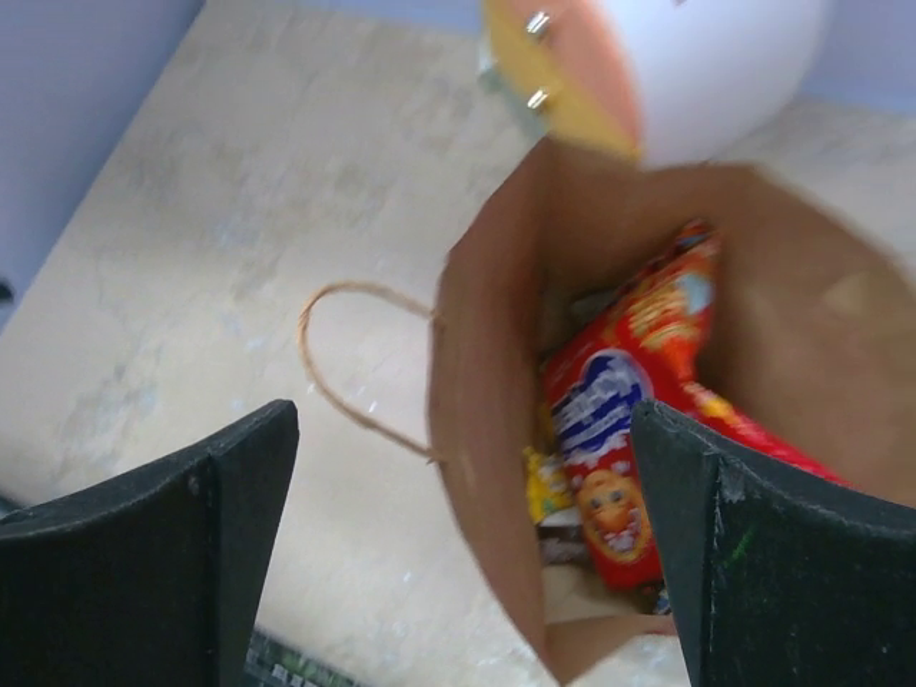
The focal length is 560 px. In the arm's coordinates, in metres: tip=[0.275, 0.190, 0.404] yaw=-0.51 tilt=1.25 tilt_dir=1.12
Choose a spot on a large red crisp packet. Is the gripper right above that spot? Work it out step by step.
Large red crisp packet: at (634, 354)
Where the gripper would land: (539, 510)
Gap right in the picture: about 0.075 m
Gap up in the picture: about 0.091 m
Picture right, in the arm's axes = (cos(yaw), sin(yaw)) = (cos(-0.51), sin(-0.51)) = (0.873, -0.488)
Picture up, in the arm's axes = (-sin(yaw), cos(yaw)) = (0.488, 0.873)
Move = gap right * picture right + gap up * picture up = 0.075 * (0.873, -0.488) + 0.091 * (0.488, 0.873) = (0.110, 0.043) m
Goal = tip + move = (0.275, 0.190) + (0.110, 0.043) = (0.385, 0.233) m
Distance to move = sqrt(0.110^2 + 0.043^2) = 0.118 m
Lined up (within 0.02 m)? 0.118 >= 0.02, so no
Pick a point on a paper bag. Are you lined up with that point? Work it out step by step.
Paper bag: at (809, 351)
Where the gripper would land: (539, 510)
Gap right in the picture: about 0.179 m
Gap up in the picture: about 0.083 m
Picture right, in the arm's axes = (cos(yaw), sin(yaw)) = (cos(-0.51), sin(-0.51)) = (0.873, -0.488)
Picture up, in the arm's axes = (-sin(yaw), cos(yaw)) = (0.488, 0.873)
Move = gap right * picture right + gap up * picture up = 0.179 * (0.873, -0.488) + 0.083 * (0.488, 0.873) = (0.197, -0.015) m
Goal = tip + move = (0.275, 0.190) + (0.197, -0.015) = (0.472, 0.175) m
Distance to move = sqrt(0.197^2 + (-0.015)^2) = 0.198 m
Lined up (within 0.02 m)? 0.198 >= 0.02, so no
